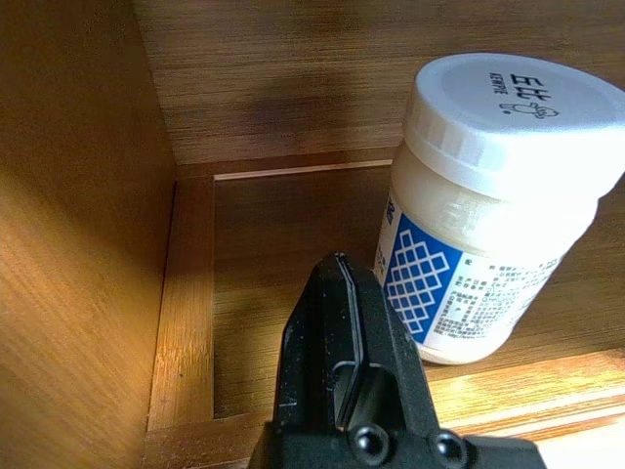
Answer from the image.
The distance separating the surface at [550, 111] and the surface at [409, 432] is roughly 8.7cm.
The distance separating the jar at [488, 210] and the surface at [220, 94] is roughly 19.6cm.
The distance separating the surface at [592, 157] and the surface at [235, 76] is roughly 20.5cm.
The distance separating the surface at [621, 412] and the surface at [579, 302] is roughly 6.3cm.
